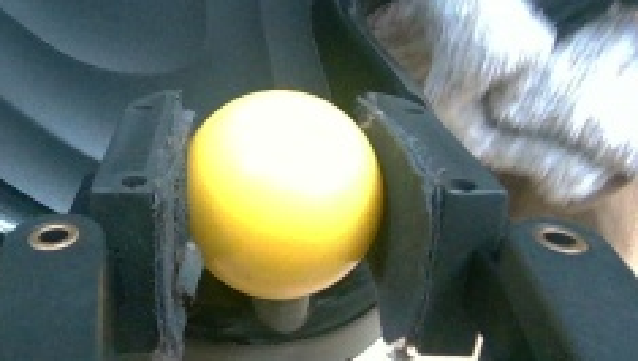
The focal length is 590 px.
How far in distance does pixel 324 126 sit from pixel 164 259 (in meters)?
0.033

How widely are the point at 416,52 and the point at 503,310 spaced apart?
0.162 meters

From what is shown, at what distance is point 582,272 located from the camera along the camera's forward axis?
7.1 centimetres

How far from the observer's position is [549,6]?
0.213 m

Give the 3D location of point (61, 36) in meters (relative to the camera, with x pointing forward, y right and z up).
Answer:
(0.158, -0.074, 0.041)

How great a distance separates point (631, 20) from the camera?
0.221 metres

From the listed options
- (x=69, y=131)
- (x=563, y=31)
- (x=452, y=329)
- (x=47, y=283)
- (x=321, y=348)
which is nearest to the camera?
(x=47, y=283)

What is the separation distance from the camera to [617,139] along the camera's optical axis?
0.712ft

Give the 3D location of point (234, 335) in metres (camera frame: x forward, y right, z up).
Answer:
(0.099, -0.014, -0.025)

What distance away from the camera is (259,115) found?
91 millimetres

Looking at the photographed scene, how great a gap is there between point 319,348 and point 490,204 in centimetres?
5.0

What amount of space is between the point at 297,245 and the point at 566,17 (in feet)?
0.555

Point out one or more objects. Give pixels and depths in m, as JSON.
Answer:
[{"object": "yellow knob", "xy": [286, 194], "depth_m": 0.084}, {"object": "cloth", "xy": [522, 71], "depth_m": 0.213}]

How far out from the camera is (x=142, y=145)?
81 millimetres

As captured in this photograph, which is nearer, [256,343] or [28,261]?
[28,261]

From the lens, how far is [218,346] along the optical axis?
0.097 metres

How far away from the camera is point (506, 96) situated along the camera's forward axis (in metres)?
0.219
